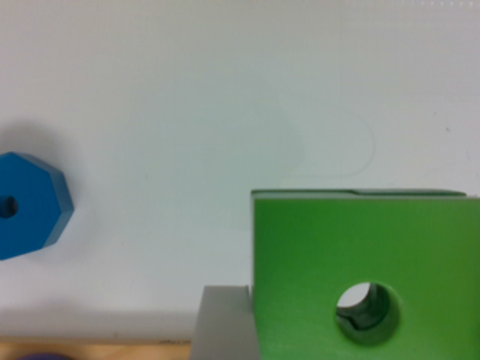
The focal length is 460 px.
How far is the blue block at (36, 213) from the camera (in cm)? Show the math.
Actual size ≈ 6.2 cm
Endpoints: (36, 159), (36, 249)
Apparent size = 249 − 159 = 90 px
Depth = focal length × actual size / apparent size = 460 × 6.2 / 90 = 31.7 cm
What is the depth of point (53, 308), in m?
0.347
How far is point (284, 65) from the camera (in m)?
0.349
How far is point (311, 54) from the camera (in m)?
0.350
